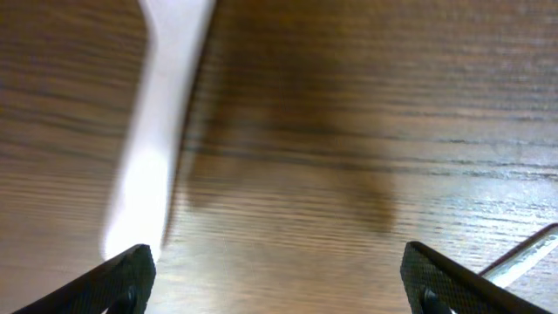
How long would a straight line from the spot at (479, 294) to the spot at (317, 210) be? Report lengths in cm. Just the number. 5.4
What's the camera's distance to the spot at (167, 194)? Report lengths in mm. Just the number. 110
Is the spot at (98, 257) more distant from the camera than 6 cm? Yep.
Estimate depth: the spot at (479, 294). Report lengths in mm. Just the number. 61
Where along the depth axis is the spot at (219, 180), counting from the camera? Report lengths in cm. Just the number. 10.4
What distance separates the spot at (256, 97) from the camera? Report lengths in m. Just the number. 0.090
